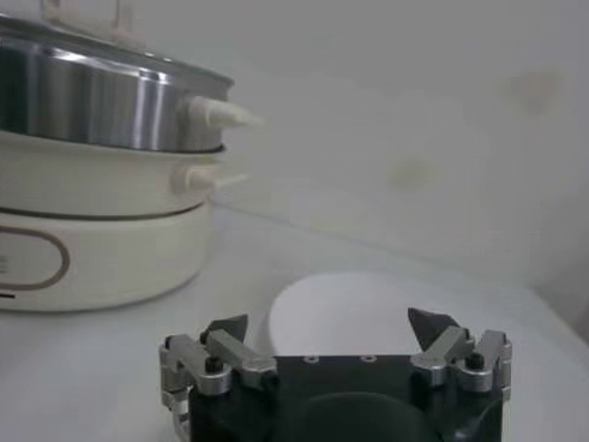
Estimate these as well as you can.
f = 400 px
Prompt: Determine whether the steamer near (59, 101) is positioned at a distance of less than 36 centimeters from the camera.
Response: Yep.

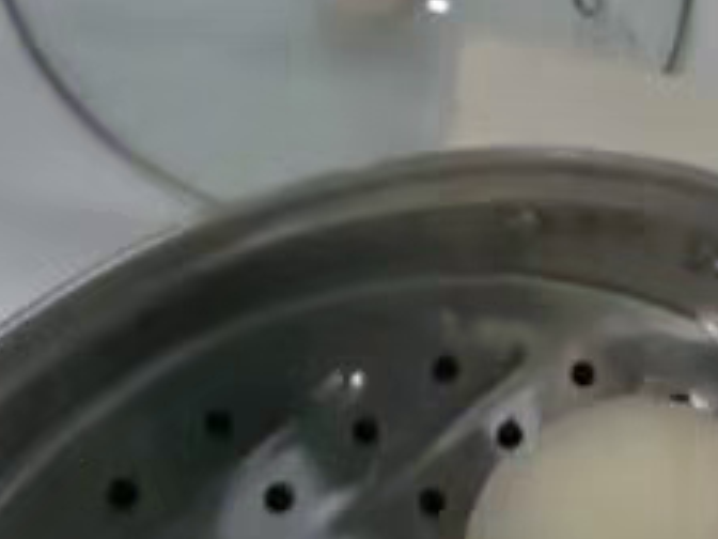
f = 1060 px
Prompt: Determine whether the surface at (139, 203) is positioned at a distance of less than 30 centimeters from the camera.
Response: Nope.

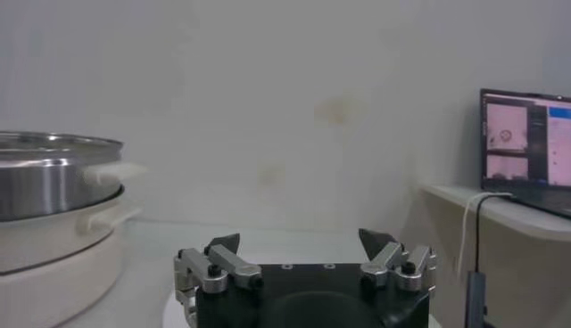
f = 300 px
Prompt: Determine whether the surface at (384, 200) is positioned at a distance of less than 40 centimeters from the camera.
Response: Nope.

